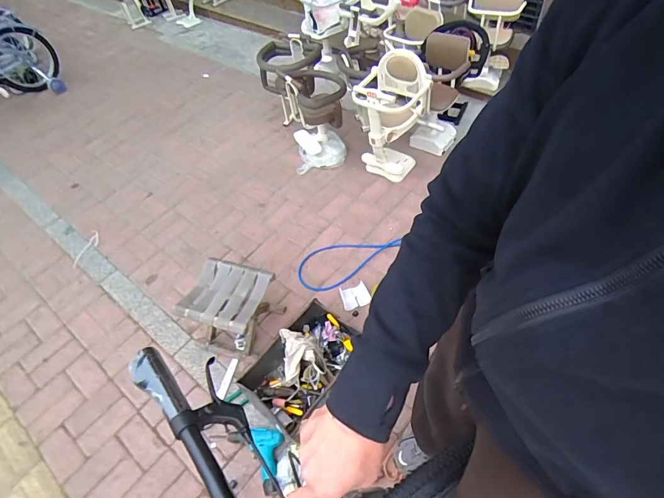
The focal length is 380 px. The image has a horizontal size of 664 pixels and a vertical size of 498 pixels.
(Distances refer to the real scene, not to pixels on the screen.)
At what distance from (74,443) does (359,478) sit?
138.6 cm

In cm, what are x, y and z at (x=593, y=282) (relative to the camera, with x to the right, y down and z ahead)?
(14.0, 1.8, 19.4)

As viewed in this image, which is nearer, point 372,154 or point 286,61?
point 372,154

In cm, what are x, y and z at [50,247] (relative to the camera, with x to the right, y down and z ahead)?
(-127.9, -0.7, 185.0)

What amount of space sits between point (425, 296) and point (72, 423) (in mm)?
1513

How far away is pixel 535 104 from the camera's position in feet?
0.766

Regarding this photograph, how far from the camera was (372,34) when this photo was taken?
6.699ft

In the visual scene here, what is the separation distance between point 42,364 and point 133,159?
44.41 inches

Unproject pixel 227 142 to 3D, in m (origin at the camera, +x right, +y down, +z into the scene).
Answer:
(-0.596, -0.614, 2.257)

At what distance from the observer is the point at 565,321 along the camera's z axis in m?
0.201

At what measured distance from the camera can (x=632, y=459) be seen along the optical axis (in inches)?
7.18

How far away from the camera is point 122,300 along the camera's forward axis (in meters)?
1.682

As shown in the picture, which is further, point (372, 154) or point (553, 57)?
point (372, 154)

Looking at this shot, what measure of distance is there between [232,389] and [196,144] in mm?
1500

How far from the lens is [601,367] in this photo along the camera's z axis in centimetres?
18.6

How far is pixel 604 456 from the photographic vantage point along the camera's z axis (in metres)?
0.200

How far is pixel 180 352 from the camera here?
1.498 m

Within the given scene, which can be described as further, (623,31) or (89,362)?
(89,362)

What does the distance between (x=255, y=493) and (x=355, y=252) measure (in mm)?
951

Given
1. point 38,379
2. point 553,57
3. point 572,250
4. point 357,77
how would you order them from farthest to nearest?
1. point 357,77
2. point 38,379
3. point 553,57
4. point 572,250

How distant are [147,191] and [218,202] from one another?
369mm

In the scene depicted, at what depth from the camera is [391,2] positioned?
78.35 inches

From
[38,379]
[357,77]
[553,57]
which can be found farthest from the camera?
[357,77]
